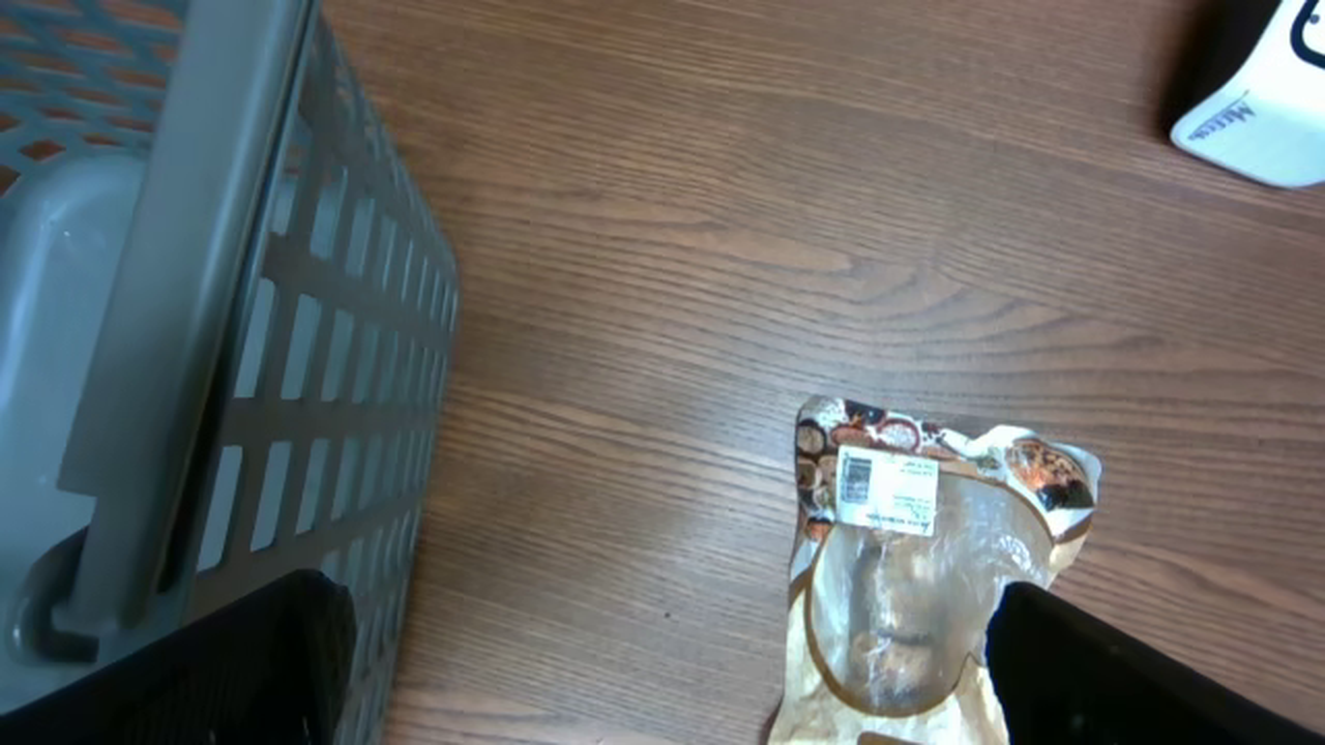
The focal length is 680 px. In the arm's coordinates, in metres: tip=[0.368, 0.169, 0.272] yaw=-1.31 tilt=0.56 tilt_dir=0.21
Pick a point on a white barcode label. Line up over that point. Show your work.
White barcode label: pixel (885, 479)
Going straight down, the gripper lands at: (647, 486)
Error right in the image ≈ 0.120 m
Error up in the image ≈ 0.006 m
Image right, in the arm's axes = (cos(yaw), sin(yaw)) = (cos(-1.31), sin(-1.31)) = (0.258, -0.966)
Image up, in the arm's axes = (-sin(yaw), cos(yaw)) = (0.966, 0.258)
Move = error right × image right + error up × image up = 0.120 × (0.258, -0.966) + 0.006 × (0.966, 0.258) = (0.037, -0.114) m
Goal = tip + move = (0.368, 0.169) + (0.037, -0.114) = (0.405, 0.055) m
Distance to move = √(0.037² + (-0.114)²) = 0.120 m
Already lined up (within 0.02 m)? 0.120 ≥ 0.02, so no
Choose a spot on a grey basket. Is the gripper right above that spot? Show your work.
Grey basket: pixel (228, 261)
Going straight down, the gripper lands at: (647, 486)
Error right in the image ≈ -0.066 m
Error up in the image ≈ 0.052 m
Image right, in the arm's axes = (cos(yaw), sin(yaw)) = (cos(-1.31), sin(-1.31)) = (0.258, -0.966)
Image up, in the arm's axes = (-sin(yaw), cos(yaw)) = (0.966, 0.258)
Move = error right × image right + error up × image up = -0.066 × (0.258, -0.966) + 0.052 × (0.966, 0.258) = (0.033, 0.077) m
Goal = tip + move = (0.368, 0.169) + (0.033, 0.077) = (0.401, 0.246) m
Distance to move = √(0.033² + 0.077²) = 0.084 m
Lined up (within 0.02 m)? 0.084 ≥ 0.02, so no
